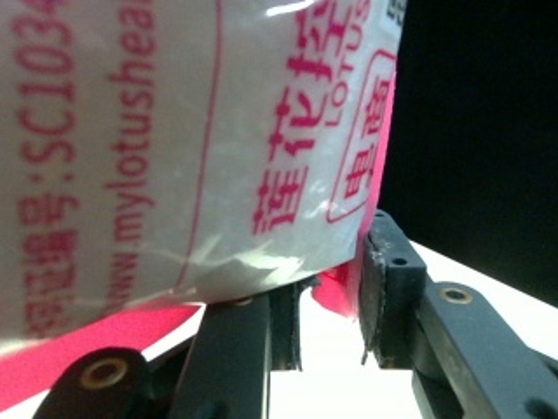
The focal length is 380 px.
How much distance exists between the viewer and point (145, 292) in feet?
0.20

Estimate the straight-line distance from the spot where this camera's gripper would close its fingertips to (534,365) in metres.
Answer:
0.07

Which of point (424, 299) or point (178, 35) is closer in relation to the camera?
point (178, 35)

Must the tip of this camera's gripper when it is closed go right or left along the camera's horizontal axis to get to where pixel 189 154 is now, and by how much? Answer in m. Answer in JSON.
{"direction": "left", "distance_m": 0.026}

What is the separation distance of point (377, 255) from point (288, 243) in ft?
0.07

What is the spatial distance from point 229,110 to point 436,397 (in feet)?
0.20

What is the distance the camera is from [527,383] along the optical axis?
0.05 metres

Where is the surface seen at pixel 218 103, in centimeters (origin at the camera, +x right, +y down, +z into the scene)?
(-0.8, -1.4, 5.0)

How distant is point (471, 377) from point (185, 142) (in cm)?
5.1

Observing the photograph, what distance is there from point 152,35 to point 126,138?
12 millimetres

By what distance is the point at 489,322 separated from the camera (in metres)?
0.06

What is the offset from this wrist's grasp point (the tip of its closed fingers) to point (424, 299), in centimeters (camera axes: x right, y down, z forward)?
(1.4, 0.9, -4.3)

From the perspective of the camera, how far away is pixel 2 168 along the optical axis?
42 mm

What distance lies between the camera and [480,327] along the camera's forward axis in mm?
60

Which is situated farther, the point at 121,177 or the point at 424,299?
the point at 424,299

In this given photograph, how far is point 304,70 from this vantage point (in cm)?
5.4

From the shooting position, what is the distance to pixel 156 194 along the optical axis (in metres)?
0.05

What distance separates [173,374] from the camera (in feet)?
0.22

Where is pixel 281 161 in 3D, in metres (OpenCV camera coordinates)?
(0.000, -0.008, 0.060)

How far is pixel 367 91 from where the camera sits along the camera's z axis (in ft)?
0.21

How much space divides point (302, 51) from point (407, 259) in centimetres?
4.5

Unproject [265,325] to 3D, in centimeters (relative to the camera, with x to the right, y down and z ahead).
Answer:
(-0.2, 2.0, 6.5)

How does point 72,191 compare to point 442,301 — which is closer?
point 72,191
